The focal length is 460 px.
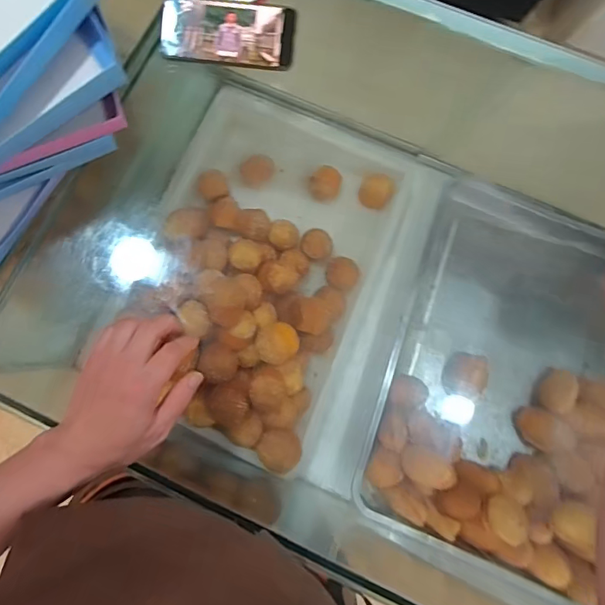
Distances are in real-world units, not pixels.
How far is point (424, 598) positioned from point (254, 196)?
66.5 centimetres

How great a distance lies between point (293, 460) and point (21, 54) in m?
0.624

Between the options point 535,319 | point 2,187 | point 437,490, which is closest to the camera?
point 2,187

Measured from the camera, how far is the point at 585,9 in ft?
5.196

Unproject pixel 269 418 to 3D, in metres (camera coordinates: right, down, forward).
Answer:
(-0.055, 0.158, 0.701)

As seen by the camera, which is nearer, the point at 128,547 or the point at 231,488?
the point at 128,547

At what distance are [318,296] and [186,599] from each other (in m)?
0.556

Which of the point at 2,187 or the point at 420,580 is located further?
the point at 420,580

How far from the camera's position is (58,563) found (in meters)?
0.295

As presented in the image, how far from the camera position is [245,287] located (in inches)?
26.34

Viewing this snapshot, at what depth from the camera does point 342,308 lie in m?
0.792

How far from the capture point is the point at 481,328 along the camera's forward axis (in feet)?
2.886

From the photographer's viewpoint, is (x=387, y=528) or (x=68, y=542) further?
(x=387, y=528)

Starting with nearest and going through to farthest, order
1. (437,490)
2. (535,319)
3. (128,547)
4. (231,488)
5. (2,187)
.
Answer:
1. (128,547)
2. (2,187)
3. (231,488)
4. (437,490)
5. (535,319)

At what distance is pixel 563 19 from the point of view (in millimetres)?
1683

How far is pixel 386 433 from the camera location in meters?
0.803

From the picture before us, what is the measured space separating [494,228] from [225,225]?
0.500 metres

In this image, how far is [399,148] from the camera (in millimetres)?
882

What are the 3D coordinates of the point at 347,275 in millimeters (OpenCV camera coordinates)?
(72, -57, 817)

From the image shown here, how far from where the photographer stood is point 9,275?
446 millimetres

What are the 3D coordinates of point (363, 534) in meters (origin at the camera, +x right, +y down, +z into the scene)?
(0.084, 0.350, 0.826)

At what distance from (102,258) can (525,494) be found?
77.3 cm

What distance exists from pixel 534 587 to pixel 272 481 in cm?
40.2
